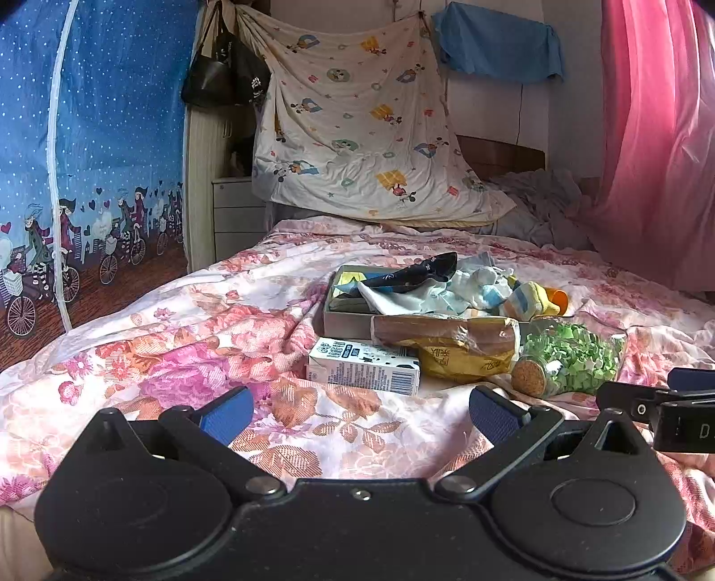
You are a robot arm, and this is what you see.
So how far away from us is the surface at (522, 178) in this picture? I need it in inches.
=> 62.0 in
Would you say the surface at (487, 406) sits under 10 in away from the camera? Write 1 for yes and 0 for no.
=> 1
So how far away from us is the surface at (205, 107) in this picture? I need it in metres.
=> 1.285 m
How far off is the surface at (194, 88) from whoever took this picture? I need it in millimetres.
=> 1061 mm
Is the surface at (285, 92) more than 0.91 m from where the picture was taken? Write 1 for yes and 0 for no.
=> 1
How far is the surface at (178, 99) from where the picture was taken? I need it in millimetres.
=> 1029 mm
